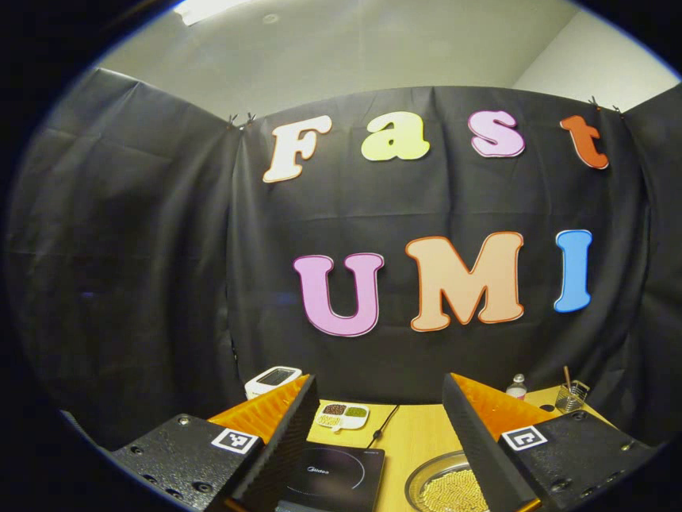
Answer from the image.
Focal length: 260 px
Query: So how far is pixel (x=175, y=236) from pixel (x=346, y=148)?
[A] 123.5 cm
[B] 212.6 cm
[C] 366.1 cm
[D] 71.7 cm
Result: D
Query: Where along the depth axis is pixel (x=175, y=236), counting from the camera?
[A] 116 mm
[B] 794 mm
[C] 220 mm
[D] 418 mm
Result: B
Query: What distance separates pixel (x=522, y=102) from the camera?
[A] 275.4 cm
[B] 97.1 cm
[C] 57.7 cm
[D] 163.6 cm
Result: C
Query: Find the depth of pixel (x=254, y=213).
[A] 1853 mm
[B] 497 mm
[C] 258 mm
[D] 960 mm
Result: D
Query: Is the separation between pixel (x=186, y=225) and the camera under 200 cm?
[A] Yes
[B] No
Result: A
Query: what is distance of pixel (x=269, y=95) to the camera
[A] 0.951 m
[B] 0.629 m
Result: A
